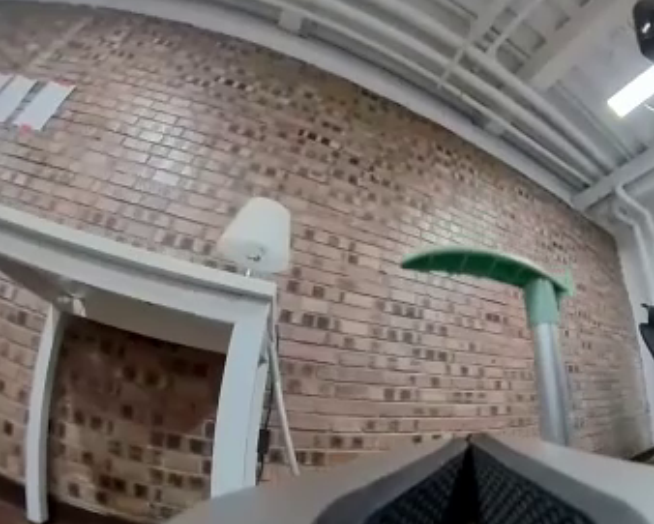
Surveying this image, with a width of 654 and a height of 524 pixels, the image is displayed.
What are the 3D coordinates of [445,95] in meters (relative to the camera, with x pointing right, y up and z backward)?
(0.771, 1.266, -1.911)

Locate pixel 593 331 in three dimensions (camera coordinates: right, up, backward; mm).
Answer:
(1811, -483, -1409)

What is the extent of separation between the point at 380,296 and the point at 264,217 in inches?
22.62

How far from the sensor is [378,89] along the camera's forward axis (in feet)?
5.774

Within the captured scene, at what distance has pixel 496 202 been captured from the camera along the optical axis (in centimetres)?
164.5

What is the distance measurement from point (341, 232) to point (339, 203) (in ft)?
0.484

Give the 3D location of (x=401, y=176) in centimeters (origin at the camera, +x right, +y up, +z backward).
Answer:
(37.0, 46.0, -151.1)

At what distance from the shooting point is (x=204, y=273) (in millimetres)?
501

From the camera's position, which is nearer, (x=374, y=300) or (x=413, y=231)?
(x=374, y=300)

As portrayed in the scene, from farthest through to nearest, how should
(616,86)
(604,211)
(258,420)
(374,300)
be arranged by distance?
(604,211) → (616,86) → (374,300) → (258,420)

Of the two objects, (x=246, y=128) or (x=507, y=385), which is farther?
(x=246, y=128)

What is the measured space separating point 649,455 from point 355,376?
2597 mm

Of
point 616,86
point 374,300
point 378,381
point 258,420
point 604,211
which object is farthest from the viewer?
point 604,211

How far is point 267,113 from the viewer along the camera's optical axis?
1467mm

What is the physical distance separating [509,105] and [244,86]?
1608 mm

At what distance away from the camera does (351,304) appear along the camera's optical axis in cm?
117.5

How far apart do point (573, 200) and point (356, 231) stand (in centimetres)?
213.4

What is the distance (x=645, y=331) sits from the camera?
88.4cm

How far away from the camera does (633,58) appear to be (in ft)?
3.648

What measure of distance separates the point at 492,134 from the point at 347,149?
51.37 inches

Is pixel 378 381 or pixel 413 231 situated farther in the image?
pixel 413 231

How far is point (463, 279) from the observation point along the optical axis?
134.2 centimetres

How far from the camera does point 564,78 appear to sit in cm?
154.7
